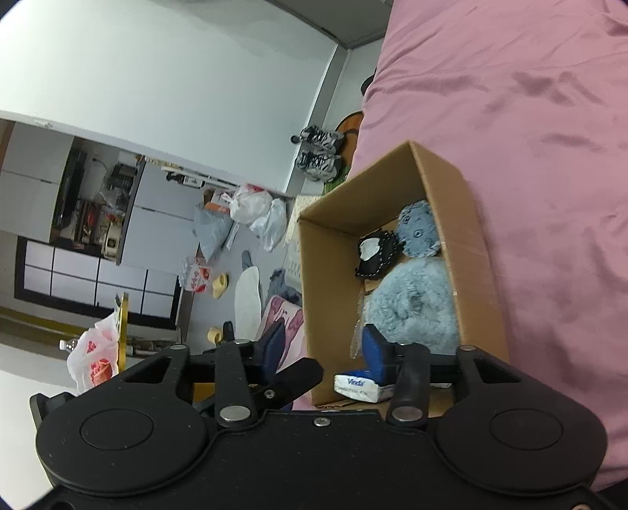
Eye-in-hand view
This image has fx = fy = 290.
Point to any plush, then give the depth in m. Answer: (412, 305), 0.18 m
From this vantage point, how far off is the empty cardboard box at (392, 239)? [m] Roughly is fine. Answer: no empty cardboard box visible
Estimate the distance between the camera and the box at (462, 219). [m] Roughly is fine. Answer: 0.19
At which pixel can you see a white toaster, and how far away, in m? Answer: white toaster not visible
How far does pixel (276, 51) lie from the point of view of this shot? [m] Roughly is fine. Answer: 1.08
